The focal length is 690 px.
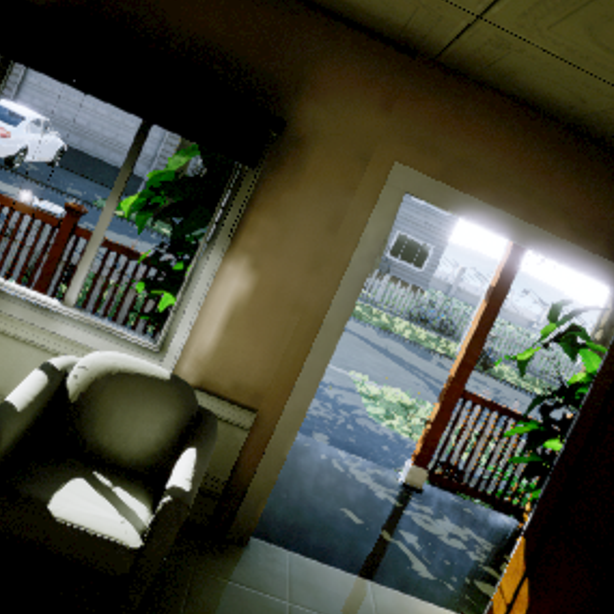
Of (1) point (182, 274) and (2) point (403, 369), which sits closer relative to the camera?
(1) point (182, 274)

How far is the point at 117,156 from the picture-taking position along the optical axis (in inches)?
949

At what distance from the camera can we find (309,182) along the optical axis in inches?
142

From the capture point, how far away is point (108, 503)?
9.21ft

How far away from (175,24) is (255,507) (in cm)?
258

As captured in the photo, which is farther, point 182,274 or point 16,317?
point 182,274

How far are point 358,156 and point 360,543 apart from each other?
8.11 feet

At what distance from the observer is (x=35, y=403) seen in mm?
2913

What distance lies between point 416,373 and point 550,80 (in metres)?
12.0

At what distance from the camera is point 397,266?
32817mm

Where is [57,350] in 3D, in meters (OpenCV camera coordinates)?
(-1.26, 0.20, 3.71)

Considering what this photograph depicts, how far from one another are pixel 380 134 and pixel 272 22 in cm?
79

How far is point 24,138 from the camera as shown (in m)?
18.3

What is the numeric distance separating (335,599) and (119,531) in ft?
5.08

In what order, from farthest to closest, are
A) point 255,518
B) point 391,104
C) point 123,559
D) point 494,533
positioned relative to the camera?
point 494,533 > point 255,518 > point 391,104 > point 123,559

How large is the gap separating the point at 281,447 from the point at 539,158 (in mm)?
2107

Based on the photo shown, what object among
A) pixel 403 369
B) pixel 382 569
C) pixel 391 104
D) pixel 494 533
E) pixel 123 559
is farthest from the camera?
pixel 403 369

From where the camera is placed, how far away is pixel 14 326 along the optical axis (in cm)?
369

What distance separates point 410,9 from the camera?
2891 mm

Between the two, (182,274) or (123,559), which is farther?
(182,274)

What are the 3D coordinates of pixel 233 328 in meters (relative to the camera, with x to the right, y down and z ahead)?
(-0.37, 0.10, 3.73)

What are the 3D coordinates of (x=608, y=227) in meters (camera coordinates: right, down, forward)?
(1.69, -0.45, 3.67)

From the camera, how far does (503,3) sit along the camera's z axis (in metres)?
2.36
